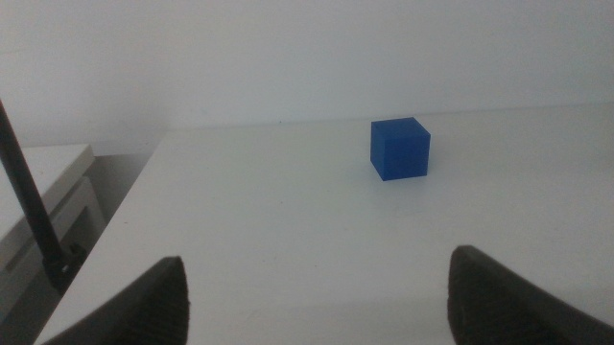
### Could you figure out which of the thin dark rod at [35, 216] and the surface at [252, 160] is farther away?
I'd go with the surface at [252, 160].

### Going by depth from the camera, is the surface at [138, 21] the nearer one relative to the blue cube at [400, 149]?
no

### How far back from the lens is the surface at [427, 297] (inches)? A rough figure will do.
That's 13 inches.

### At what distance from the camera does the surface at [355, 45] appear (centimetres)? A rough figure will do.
About 57 centimetres from the camera.

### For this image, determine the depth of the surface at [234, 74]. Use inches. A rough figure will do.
23 inches.

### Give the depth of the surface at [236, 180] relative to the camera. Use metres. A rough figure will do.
Looks like 0.50 metres.

